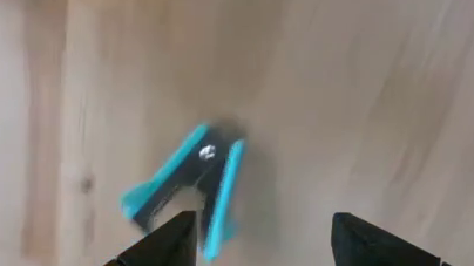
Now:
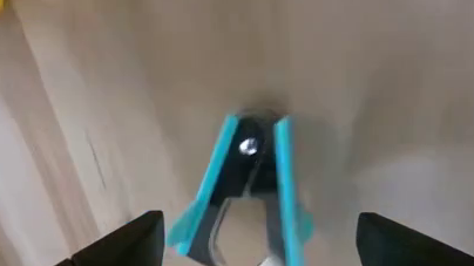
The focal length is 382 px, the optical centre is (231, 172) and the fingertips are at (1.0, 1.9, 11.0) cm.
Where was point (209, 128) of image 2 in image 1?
[181, 123]
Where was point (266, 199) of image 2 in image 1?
[207, 195]
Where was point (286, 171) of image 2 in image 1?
[229, 180]
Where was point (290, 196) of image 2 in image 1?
[225, 198]
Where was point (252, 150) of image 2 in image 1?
[211, 154]
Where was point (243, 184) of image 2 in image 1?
[194, 178]
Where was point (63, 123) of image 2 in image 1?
[68, 84]
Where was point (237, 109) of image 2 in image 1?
[209, 119]
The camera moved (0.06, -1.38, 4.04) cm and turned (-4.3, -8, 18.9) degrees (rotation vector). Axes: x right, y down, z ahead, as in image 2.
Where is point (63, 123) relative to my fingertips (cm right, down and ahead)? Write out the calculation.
Same point in image 1: (68, 84)
Lens distortion: small
Without the rotation = (68, 84) rotated by (4.3, 8, -18.9) degrees = (102, 107)
Disparity in x = 102 - 63 = 39 px
Pixels from centre = 102 - 231 = -129 px
Depth = (focal length * move right - pixels from centre * move ahead) / disparity = (382 * 0.06 - (-129) * 4.04) / 39 = (22.92 - (-521.16)) / 39 = 544.08 / 39 = 14.0 cm
Right of the camera = (x - centre x) * depth / focal length = (63 - 231) * 14.0 / 382 = -6.2 cm
Down from the camera = (y - centre y) * depth / focal length = (123 - 172) * 14.0 / 382 = -1.8 cm
From the fingertips = (right, down, depth) - fingertips = (-6.2, -1.8, 14.0) - (1.0, 1.9, 11.0) = (-7.2, -3.7, 3.0) cm
Would the fingertips close on that exact spot? no
